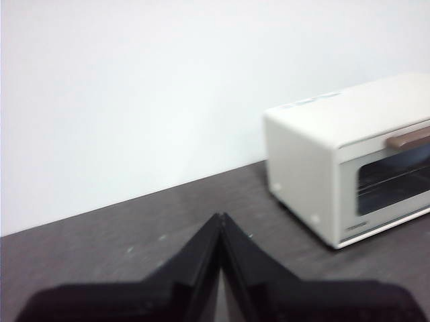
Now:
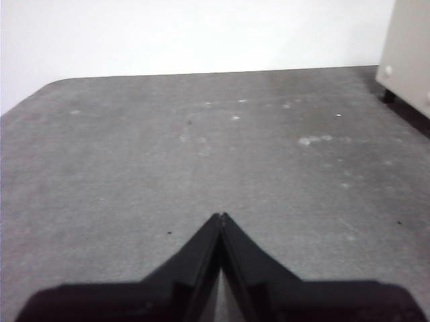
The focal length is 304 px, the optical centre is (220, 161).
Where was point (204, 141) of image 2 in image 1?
hidden
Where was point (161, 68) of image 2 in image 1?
[74, 209]
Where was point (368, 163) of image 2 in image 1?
hidden
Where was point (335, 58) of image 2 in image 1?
[235, 161]
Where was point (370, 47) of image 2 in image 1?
[260, 146]
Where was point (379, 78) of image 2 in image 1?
[273, 189]
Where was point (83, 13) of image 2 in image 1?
out of view
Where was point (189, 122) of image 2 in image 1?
hidden
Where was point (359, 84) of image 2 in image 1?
[260, 188]
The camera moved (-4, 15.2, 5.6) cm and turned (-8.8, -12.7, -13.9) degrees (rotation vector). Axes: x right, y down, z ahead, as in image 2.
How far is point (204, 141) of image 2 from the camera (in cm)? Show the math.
Match in image 1: hidden, so can't triangulate
Depth ≈ 44.4 cm
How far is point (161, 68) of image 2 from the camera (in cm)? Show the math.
Match in image 1: (74, 209)
Lens distortion: small
Without the rotation = (74, 209) rotated by (8.8, 12.7, 13.9) degrees = (149, 135)
Shift in y = 135 - 68 = 67 px
Pixels from centre = 135 - 161 = -26 px
Depth = (focal length * move down - pixels from centre * move ahead) / shift = (304 * 15.2 - (-26) * 5.6) / 67 = (4620.8 - (-145.6)) / 67 = 4766.4 / 67 = 71.1 cm
